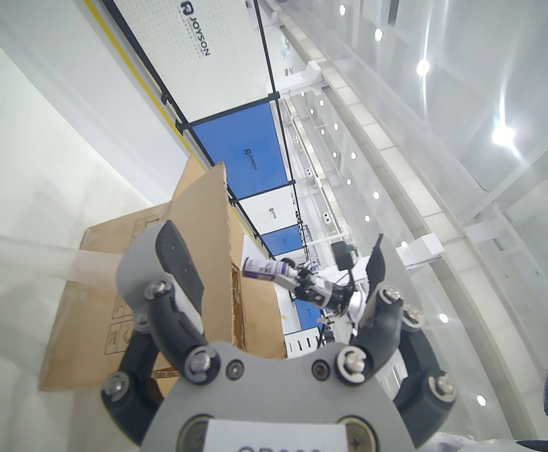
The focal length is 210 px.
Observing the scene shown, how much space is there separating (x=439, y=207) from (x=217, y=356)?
18.671 feet

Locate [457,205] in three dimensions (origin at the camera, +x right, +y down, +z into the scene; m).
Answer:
(3.742, -0.423, 4.097)

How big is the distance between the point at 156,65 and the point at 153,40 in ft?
0.63

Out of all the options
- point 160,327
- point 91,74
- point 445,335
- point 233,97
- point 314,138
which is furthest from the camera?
point 314,138

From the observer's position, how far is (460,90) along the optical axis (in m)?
3.30

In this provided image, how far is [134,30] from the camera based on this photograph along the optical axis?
146.5 centimetres

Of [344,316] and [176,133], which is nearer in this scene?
[344,316]

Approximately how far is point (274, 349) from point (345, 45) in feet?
24.82

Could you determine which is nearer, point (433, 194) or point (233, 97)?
point (233, 97)

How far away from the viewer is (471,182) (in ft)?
12.06

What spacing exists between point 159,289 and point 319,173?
7.57m

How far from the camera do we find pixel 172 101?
1.98 meters

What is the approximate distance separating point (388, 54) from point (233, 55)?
15.401 feet

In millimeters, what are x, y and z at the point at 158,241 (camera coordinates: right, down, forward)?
(-54, 7, 90)

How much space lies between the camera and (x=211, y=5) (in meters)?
1.43

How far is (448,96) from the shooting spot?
3.55 meters

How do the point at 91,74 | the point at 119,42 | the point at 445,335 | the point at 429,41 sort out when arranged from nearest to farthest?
the point at 91,74 → the point at 119,42 → the point at 429,41 → the point at 445,335

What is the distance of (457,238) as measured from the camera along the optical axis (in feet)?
13.68

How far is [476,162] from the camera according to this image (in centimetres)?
349.1

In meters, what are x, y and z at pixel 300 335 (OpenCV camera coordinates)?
(0.321, 1.562, 2.884)

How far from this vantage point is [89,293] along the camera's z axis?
0.25 meters

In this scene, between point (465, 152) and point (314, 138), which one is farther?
point (314, 138)

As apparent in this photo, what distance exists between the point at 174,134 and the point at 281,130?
1195 millimetres
